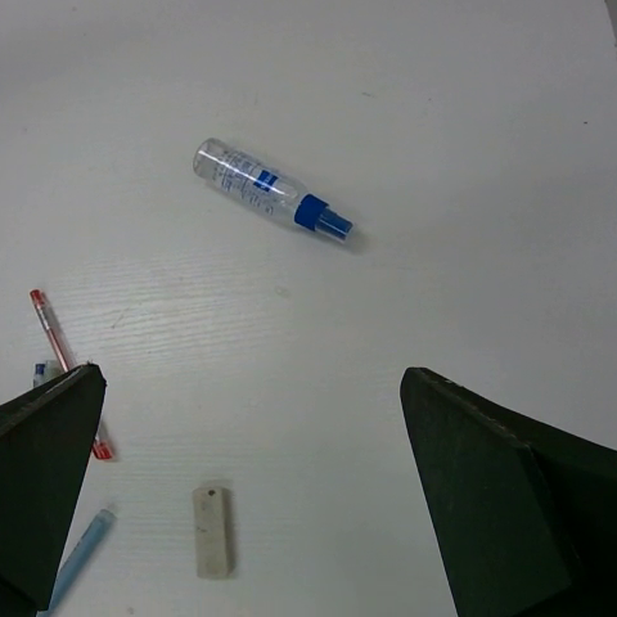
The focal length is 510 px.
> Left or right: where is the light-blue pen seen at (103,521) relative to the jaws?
Left.
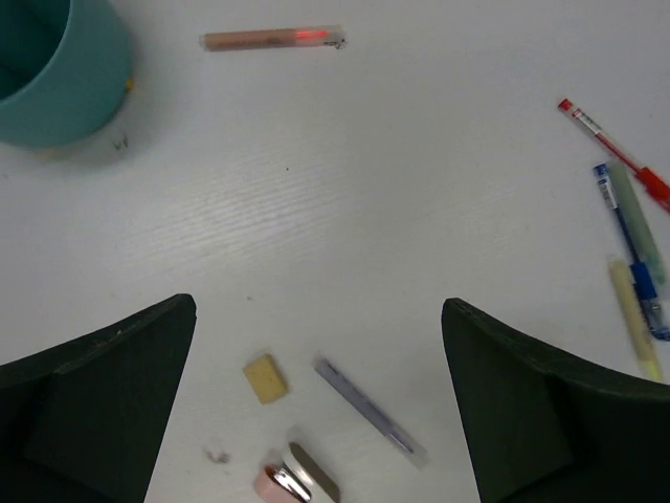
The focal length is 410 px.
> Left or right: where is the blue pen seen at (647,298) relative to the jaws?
Right.
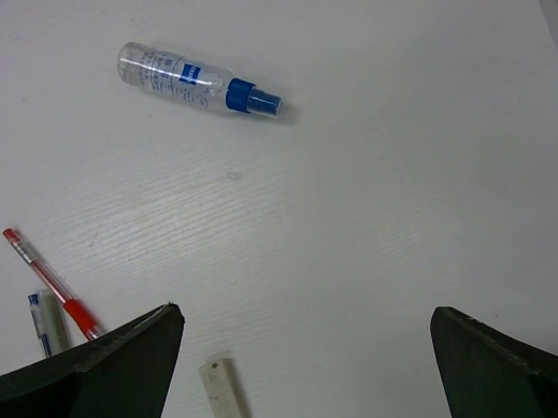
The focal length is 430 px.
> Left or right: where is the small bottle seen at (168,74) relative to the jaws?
Left.
